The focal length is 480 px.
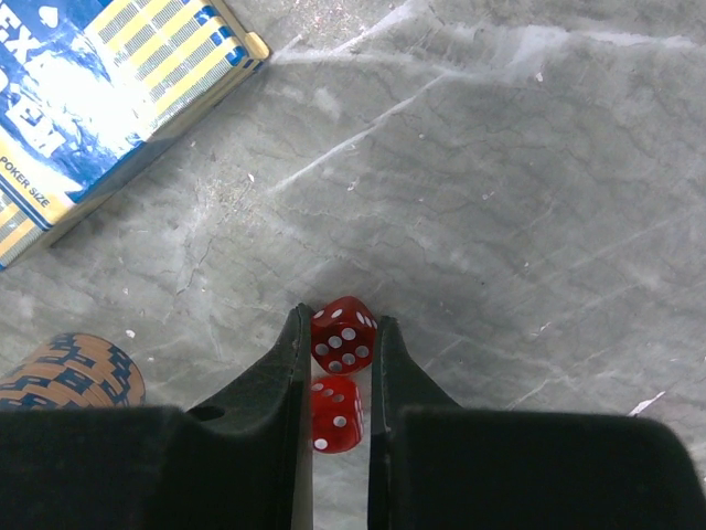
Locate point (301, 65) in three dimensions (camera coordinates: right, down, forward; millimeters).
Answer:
(-14, -53, 128)

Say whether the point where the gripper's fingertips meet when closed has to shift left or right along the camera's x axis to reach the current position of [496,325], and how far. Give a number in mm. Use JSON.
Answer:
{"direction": "right", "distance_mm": 47}

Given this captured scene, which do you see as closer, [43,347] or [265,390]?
[265,390]

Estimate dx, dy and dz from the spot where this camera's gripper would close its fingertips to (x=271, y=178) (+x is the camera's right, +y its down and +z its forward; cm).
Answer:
(-2.2, -4.3, -1.0)

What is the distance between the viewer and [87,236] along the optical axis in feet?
0.488

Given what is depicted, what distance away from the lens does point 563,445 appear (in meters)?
0.031

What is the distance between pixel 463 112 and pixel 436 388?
0.255ft

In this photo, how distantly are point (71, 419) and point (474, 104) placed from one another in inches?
4.80

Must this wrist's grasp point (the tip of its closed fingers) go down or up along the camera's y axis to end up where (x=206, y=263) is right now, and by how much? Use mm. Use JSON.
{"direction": "up", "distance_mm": 18}

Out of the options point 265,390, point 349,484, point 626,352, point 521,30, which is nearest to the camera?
point 349,484

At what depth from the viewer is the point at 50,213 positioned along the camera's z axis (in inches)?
4.88

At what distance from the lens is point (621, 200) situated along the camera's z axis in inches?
5.35

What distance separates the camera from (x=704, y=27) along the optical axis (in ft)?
0.390

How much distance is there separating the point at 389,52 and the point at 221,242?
0.241 feet

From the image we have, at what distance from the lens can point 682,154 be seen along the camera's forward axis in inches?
5.14

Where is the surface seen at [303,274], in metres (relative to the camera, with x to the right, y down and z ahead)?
(-0.015, 0.003, 0.149)

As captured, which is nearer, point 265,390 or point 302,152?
point 265,390

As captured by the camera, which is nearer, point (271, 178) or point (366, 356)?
point (366, 356)

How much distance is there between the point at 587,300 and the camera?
0.485 feet

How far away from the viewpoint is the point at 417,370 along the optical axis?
0.098m

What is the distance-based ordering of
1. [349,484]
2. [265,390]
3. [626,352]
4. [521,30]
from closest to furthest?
[349,484] → [265,390] → [521,30] → [626,352]

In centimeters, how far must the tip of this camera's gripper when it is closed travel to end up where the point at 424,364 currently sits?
3.1

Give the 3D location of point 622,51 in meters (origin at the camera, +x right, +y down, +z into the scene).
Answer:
(0.071, -0.056, 0.122)

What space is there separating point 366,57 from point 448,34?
2.2cm

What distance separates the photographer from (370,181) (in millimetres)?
138

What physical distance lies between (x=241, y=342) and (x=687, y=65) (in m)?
0.153

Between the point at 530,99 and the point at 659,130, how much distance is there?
0.038 metres
